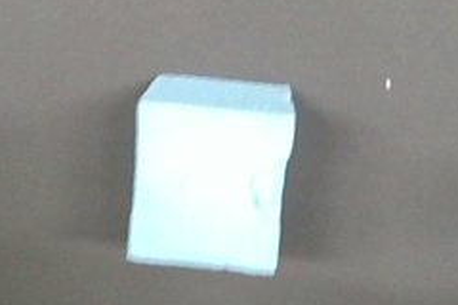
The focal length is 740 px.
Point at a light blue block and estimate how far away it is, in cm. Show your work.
Pixel: (214, 136)
Endpoints: (136, 167), (282, 180)
Span in the image = √((282 - 136)² + (180 - 167)²) = 147 px
Actual span ≈ 5.4 cm
Distance from the camera = focal length × actual span / span in the image = 740 × 5.4 / 147 = 27.2 cm
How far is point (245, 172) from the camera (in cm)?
27.0
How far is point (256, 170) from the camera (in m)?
0.270
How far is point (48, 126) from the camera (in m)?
0.330
